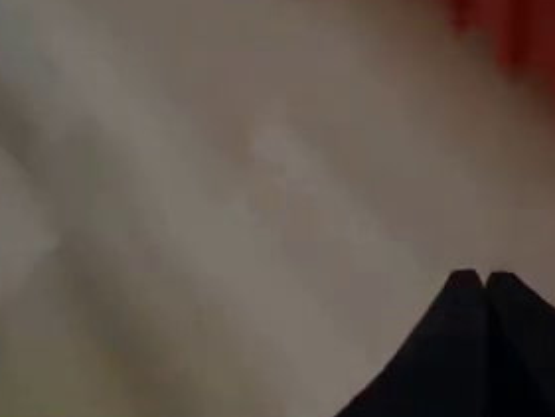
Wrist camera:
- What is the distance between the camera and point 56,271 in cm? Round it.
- 34cm
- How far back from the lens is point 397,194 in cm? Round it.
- 29cm
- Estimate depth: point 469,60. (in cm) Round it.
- 30cm
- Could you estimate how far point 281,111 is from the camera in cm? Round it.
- 32cm
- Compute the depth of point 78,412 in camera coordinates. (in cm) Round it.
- 31cm
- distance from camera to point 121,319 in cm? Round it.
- 32cm
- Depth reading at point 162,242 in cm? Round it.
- 33cm
